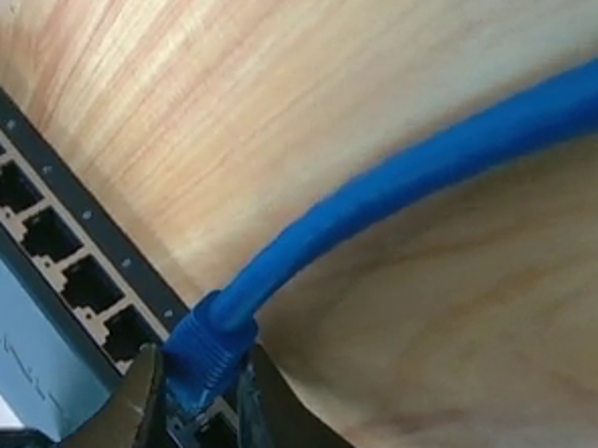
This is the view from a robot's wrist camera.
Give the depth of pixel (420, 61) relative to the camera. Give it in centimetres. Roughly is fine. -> Approximately 9 centimetres
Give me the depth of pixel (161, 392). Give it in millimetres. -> Approximately 117 millimetres
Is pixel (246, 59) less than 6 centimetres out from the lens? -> Nope
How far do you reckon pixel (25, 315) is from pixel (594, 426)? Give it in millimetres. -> Approximately 117 millimetres
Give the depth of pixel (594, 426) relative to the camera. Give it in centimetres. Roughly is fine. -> Approximately 10 centimetres
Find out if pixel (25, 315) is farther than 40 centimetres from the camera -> Nope
